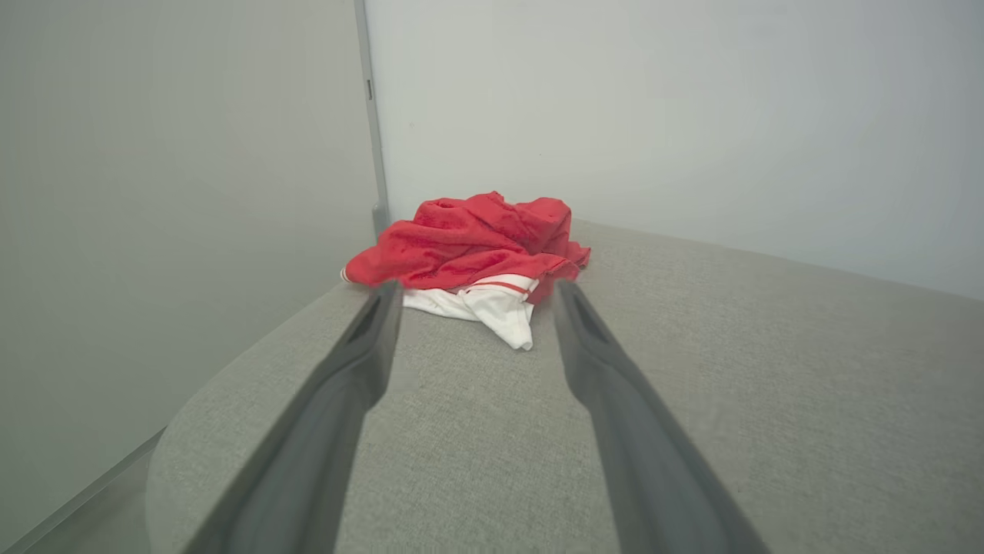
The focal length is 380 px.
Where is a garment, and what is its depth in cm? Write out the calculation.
Position in the image: (480, 255)
Endpoints: (445, 316), (494, 192)
Apparent span = sqrt((494 - 445)^2 + (316 - 192)^2) = 133 px
Physical span: about 12.2 cm
Distance from the camera = focal length * physical span / apparent span = 380 * 12.2 / 133 = 34.9 cm
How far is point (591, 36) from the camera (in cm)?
61.1
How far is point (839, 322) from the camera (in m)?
0.321
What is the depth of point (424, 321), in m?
0.335
